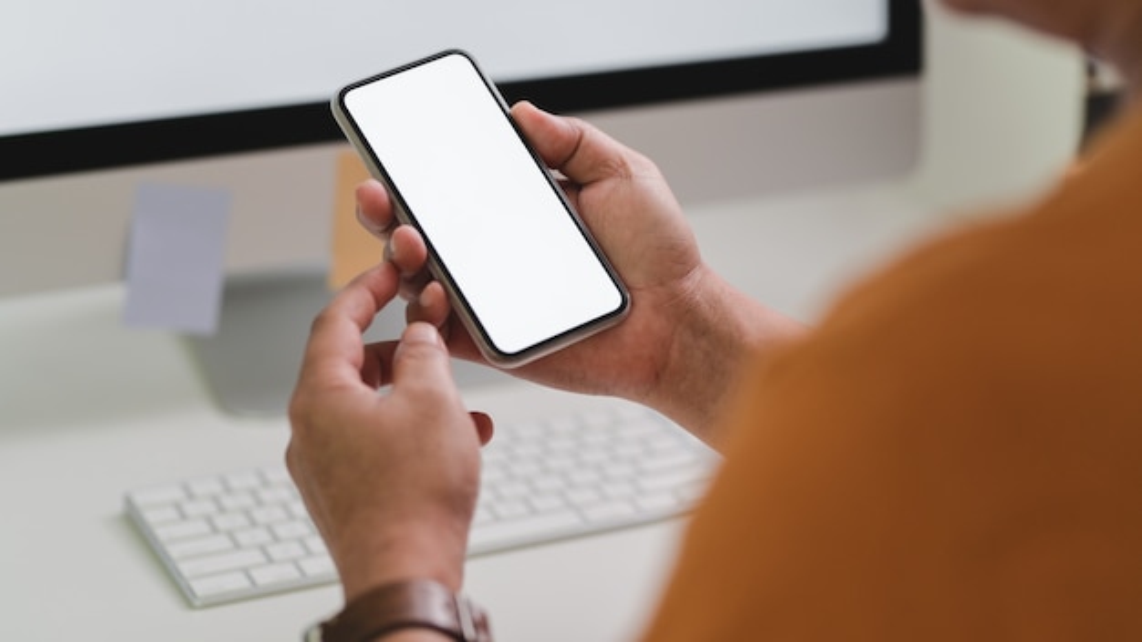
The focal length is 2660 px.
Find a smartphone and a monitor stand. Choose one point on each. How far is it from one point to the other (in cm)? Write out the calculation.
Smartphone: pixel (482, 207), depth: about 112.5 cm
Monitor stand: pixel (281, 338), depth: about 135.6 cm
Difference in the image plane: about 12.4 cm
Depth difference = 135.6 - 112.5 = 23.1 cm
Straight-line distance = sqrt(difference in the image plane^2 + depth difference^2) = sqrt(12.4^2 + 23.1^2) = 26.2 cm
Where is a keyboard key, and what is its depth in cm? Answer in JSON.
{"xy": [221, 562], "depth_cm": 114.4}
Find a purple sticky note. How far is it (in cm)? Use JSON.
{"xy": [177, 258], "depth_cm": 130.4}
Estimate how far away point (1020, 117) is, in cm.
157.7
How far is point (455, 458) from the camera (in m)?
0.97
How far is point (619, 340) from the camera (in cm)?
115.6
